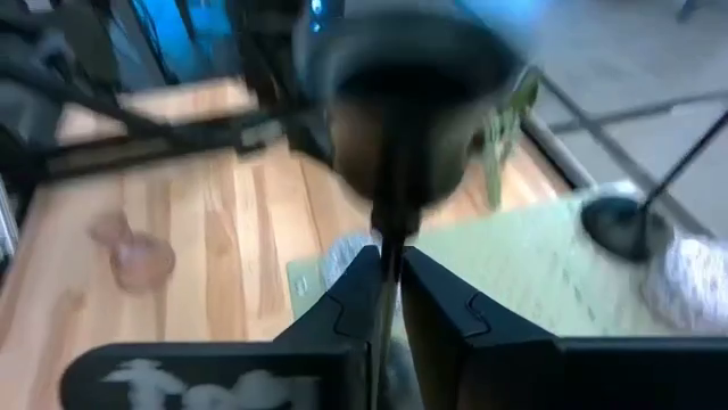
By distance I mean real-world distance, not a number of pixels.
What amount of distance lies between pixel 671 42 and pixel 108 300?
3.145 metres

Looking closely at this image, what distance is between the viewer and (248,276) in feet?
1.432

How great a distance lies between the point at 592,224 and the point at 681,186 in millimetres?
1781

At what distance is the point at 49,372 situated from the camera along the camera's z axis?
0.371 meters

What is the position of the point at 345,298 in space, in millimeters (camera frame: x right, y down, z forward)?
(-3, 19, 73)

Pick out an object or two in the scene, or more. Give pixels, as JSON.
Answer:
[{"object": "top cup", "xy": [411, 92]}]

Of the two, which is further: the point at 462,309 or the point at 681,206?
the point at 681,206

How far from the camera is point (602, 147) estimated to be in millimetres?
1757

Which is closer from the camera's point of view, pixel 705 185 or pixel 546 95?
pixel 705 185

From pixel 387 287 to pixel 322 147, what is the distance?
27.0cm

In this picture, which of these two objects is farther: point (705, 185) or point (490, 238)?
point (705, 185)

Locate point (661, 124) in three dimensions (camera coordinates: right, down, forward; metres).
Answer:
(1.512, -0.400, 1.849)

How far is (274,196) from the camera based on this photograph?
511mm

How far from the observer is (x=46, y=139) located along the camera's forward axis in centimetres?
54.6

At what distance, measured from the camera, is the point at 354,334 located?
60 mm

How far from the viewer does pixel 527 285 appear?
0.912 feet

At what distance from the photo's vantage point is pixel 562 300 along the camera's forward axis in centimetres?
27.0

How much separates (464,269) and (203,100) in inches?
21.60
